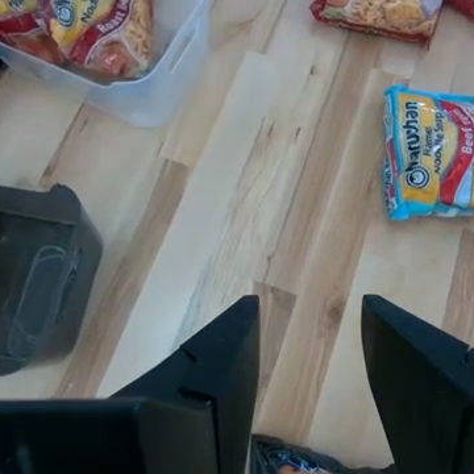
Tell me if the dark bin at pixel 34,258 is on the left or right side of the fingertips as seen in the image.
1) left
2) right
1) left

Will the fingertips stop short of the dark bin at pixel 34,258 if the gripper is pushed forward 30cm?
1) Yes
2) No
2) No

